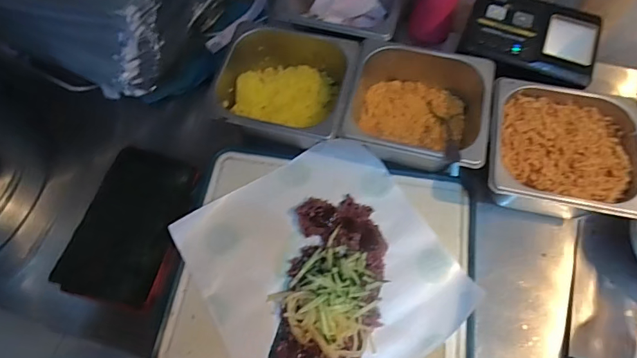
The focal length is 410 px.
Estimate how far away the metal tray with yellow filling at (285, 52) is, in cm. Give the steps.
Endpoints: (221, 64), (347, 100)
Physical size ≈ 18.0 cm
Apparent size = √((347 - 221)² + (100 - 64)²) = 131 px
Distance from the camera = focal length × physical size / apparent size = 410 × 18.0 / 131 = 56.3 cm
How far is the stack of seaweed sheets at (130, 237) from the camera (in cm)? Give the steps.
Endpoints: (158, 153), (90, 298)
Physical size ≈ 20.4 cm
Apparent size = √((158 - 90)² + (298 - 153)²) = 160 px
Distance from the camera = focal length × physical size / apparent size = 410 × 20.4 / 160 = 52.3 cm
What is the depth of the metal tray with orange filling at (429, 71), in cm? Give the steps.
Endpoints: (350, 95), (490, 119)
Physical size ≈ 18.9 cm
Apparent size = √((490 - 350)² + (119 - 95)²) = 142 px
Distance from the camera = focal length × physical size / apparent size = 410 × 18.9 / 142 = 54.6 cm
